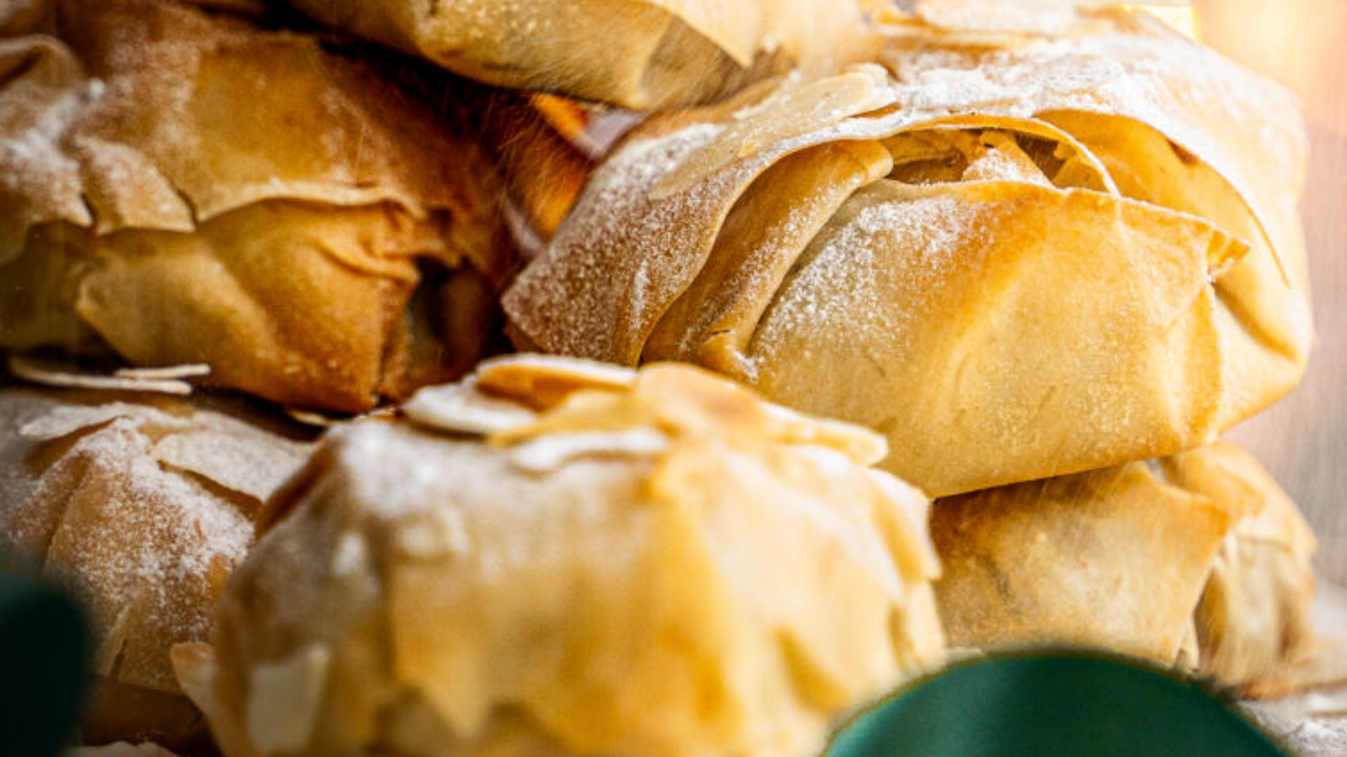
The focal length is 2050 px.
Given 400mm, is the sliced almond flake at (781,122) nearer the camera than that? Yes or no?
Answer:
yes
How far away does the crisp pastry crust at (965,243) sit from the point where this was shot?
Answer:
roughly 169mm
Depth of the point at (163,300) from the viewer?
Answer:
roughly 192mm
